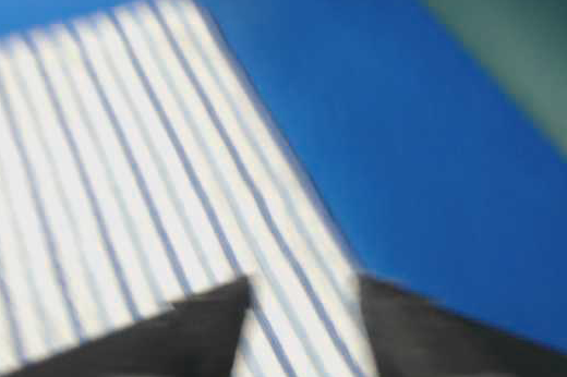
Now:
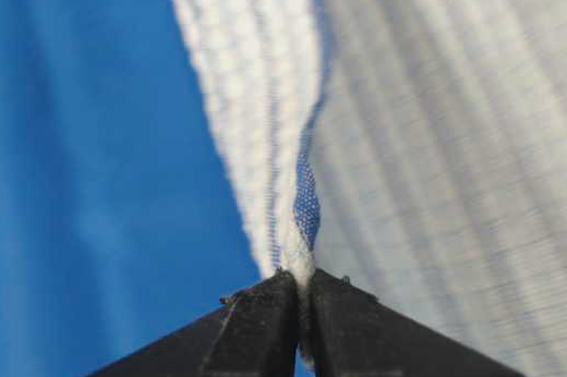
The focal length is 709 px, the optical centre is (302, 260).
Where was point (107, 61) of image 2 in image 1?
out of view
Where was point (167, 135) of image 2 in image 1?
out of view
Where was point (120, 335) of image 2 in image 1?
out of view
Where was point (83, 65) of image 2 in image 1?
out of view
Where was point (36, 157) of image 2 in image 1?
out of view
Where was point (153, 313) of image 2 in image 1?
out of view
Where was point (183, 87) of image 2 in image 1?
out of view
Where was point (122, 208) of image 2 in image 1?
out of view
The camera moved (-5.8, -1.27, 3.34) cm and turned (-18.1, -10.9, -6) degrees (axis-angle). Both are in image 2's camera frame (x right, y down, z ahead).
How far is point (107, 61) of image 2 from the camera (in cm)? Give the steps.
Match in image 1: out of view, so can't triangulate
Depth ≈ 33.8 cm
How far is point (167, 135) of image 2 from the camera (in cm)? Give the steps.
Match in image 1: out of view, so can't triangulate
Depth ≈ 32.1 cm
